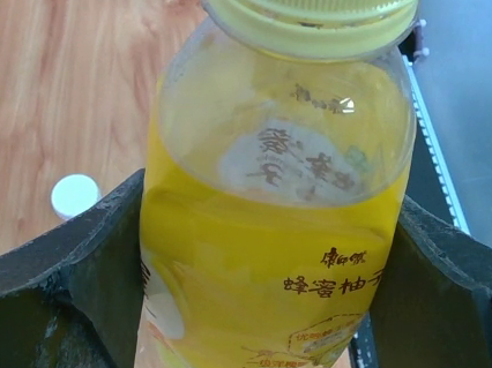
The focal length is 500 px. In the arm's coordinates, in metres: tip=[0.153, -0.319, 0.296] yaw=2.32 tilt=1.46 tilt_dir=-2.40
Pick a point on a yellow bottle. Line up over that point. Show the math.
Yellow bottle: pixel (284, 117)
Going straight down, the gripper lands at: (259, 180)
Gap right in the image ≈ 0.000 m
Gap up in the image ≈ -0.021 m, after correcting for the viewing angle (in raw pixels, the point is above the landing spot)
Image right, in the arm's axes = (cos(yaw), sin(yaw)) = (cos(2.32), sin(2.32)) = (-0.681, 0.732)
Image up, in the arm's axes = (-sin(yaw), cos(yaw)) = (-0.732, -0.681)
Move = gap right × image right + gap up × image up = 0.000 × (-0.681, 0.732) + (-0.021) × (-0.732, -0.681) = (0.015, 0.014) m
Goal = tip + move = (0.153, -0.319) + (0.015, 0.014) = (0.168, -0.305) m
Length of the move = √(0.015² + 0.014²) = 0.021 m
Already lined up (within 0.02 m)? 0.021 ≥ 0.02, so no
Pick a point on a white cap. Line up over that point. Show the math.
White cap: pixel (76, 189)
Going straight down, the gripper lands at: (259, 180)
Gap right in the image ≈ -0.139 m
Gap up in the image ≈ 0.113 m
Image right, in the arm's axes = (cos(yaw), sin(yaw)) = (cos(2.32), sin(2.32)) = (-0.681, 0.732)
Image up, in the arm's axes = (-sin(yaw), cos(yaw)) = (-0.732, -0.681)
Move = gap right × image right + gap up × image up = -0.139 × (-0.681, 0.732) + 0.113 × (-0.732, -0.681) = (0.012, -0.179) m
Goal = tip + move = (0.153, -0.319) + (0.012, -0.179) = (0.165, -0.498) m
Length of the move = √(0.012² + (-0.179)²) = 0.179 m
Already lined up (within 0.02 m)? 0.179 ≥ 0.02, so no
